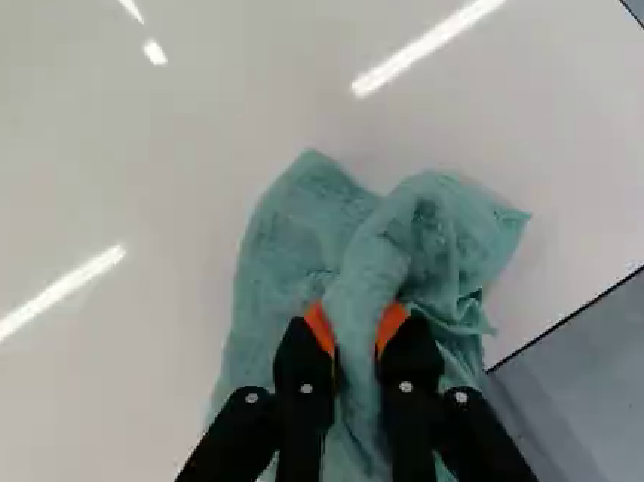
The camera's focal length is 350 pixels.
Seen from the camera, the spot at pixel column 156, row 174 lies at a depth of 24 cm.
The camera sees the spot at pixel column 561, row 111 at a depth of 20 cm.
The z-distance from the camera to the spot at pixel column 116, row 135 is 25 cm.
From the lens, the spot at pixel column 15, row 174 is about 26 cm away.
The z-distance from the camera to the spot at pixel column 595, row 25 is 20 cm.
Compared with the spot at pixel column 432, row 395, the spot at pixel column 14, row 224 is farther from the lens by 13 cm.
